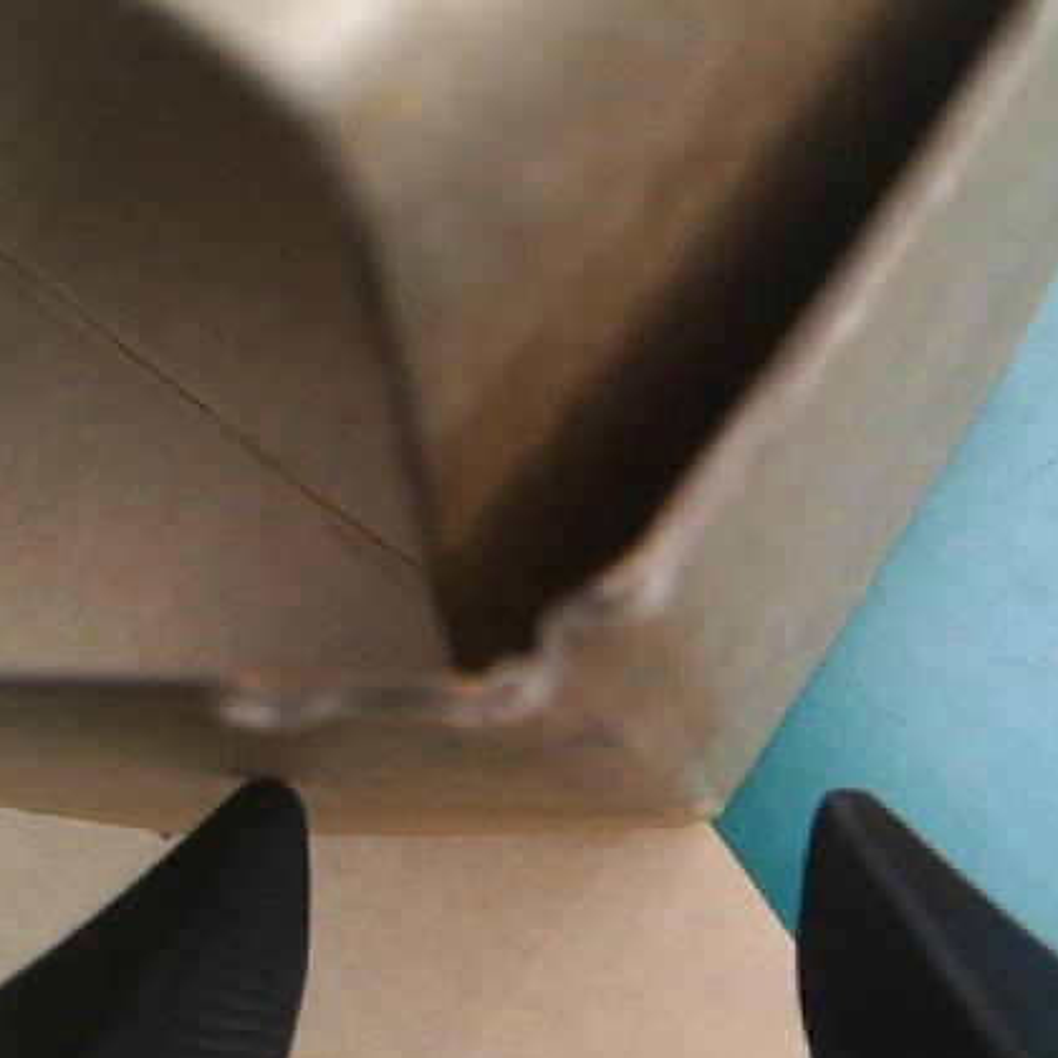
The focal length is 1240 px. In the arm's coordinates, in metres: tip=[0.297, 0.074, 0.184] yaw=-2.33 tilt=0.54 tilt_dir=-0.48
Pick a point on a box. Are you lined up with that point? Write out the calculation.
Box: at (152, 481)
Spot straight below the gripper: (634, 816)
Error right in the image ≈ -0.101 m
Error up in the image ≈ 0.064 m
Image right, in the arm's axes = (cos(yaw), sin(yaw)) = (cos(-2.33), sin(-2.33)) = (-0.688, -0.725)
Image up, in the arm's axes = (-sin(yaw), cos(yaw)) = (0.725, -0.688)
Move = error right · image right + error up · image up = -0.101 · (-0.688, -0.725) + 0.064 · (0.725, -0.688) = (0.116, 0.029) m
New position = tip + move = (0.297, 0.074) + (0.116, 0.029) = (0.413, 0.103) m
Distance to move = √(0.116² + 0.029²) = 0.120 m
Lined up (within 0.02 m)? 0.120 ≥ 0.02, so no
